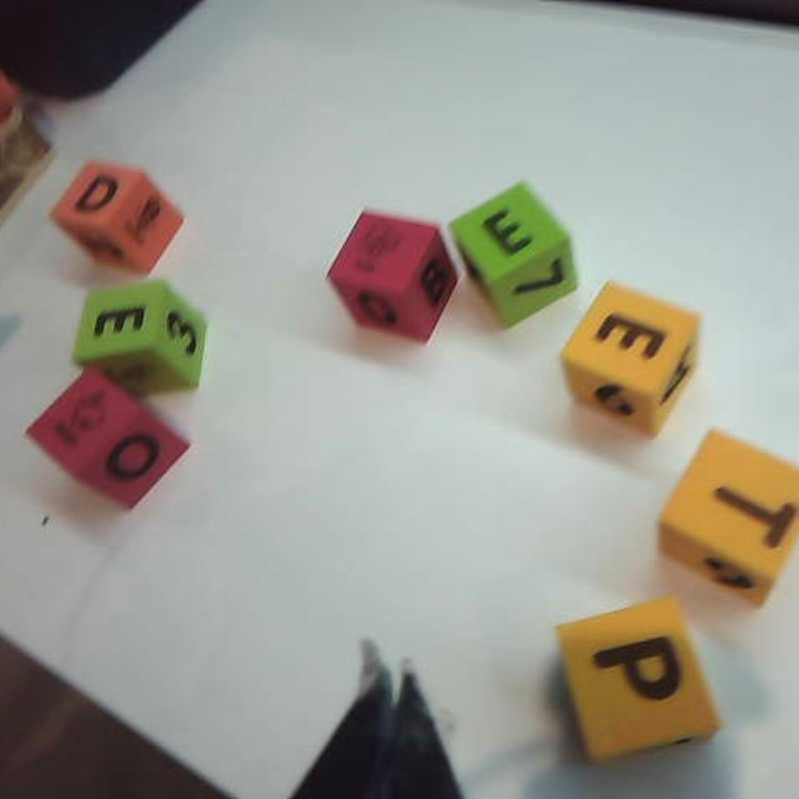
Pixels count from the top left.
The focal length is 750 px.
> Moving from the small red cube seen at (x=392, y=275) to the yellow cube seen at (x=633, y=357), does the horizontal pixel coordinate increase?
yes
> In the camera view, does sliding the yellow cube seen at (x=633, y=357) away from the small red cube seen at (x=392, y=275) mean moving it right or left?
right
